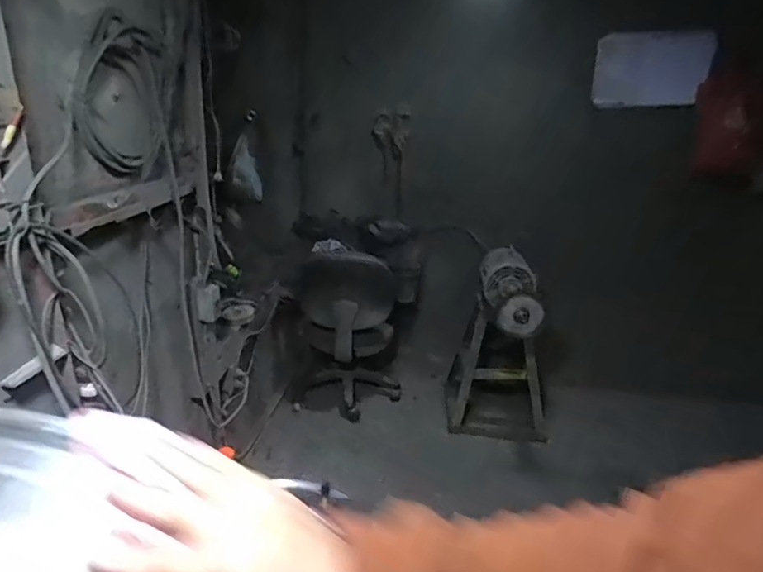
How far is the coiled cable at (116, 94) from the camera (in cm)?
107.3
